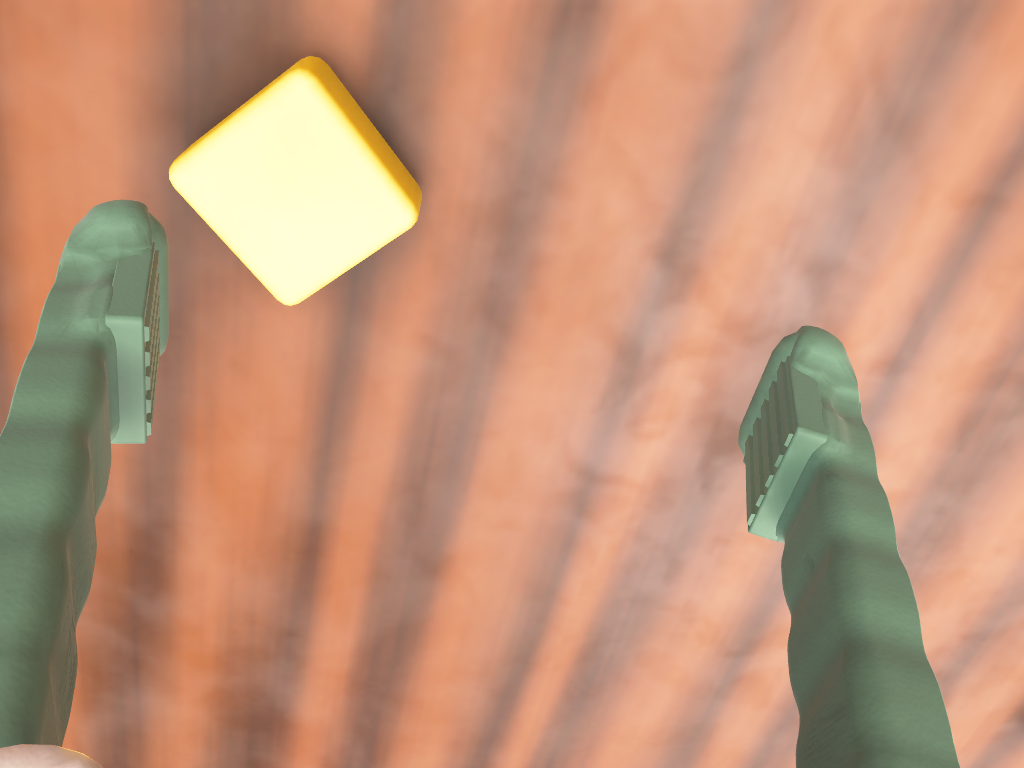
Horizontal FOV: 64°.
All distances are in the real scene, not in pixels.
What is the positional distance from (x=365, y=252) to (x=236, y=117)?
0.05m

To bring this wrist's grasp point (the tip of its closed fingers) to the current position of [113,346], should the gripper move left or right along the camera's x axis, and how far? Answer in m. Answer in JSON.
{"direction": "left", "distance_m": 0.056}

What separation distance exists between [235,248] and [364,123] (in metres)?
0.05

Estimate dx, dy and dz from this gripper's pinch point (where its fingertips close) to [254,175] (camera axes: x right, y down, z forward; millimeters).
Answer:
(-59, -43, 38)

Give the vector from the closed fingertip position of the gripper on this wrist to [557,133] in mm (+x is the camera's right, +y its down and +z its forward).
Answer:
(21, -61, 59)

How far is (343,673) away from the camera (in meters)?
0.35

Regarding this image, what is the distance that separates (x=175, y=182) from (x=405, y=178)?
0.198 ft

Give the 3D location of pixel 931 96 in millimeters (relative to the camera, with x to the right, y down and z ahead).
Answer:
(119, -81, 232)

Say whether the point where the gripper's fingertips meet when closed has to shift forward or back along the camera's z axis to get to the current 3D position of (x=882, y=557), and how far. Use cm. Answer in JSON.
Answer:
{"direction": "back", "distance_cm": 5.6}

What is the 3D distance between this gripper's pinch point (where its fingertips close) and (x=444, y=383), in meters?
0.10

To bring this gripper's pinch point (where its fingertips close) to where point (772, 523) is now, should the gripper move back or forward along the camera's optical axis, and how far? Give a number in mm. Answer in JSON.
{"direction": "back", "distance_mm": 22}

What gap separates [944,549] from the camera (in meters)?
0.32

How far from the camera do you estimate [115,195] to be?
241 millimetres

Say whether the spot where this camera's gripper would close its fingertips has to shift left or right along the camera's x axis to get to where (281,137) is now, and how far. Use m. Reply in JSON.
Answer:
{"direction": "left", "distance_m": 0.051}

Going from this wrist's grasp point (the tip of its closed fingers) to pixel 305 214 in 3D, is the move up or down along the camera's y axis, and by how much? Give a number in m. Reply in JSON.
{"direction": "up", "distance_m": 0.034}

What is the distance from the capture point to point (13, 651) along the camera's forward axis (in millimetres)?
78

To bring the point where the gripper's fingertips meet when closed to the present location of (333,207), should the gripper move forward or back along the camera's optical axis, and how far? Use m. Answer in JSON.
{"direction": "forward", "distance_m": 0.043}

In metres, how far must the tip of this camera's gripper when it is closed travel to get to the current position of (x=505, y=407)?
0.11

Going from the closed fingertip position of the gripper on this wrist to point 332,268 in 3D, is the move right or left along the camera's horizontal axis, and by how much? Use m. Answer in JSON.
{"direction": "left", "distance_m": 0.042}

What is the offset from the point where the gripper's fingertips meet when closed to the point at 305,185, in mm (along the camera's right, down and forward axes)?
(-47, -41, 39)
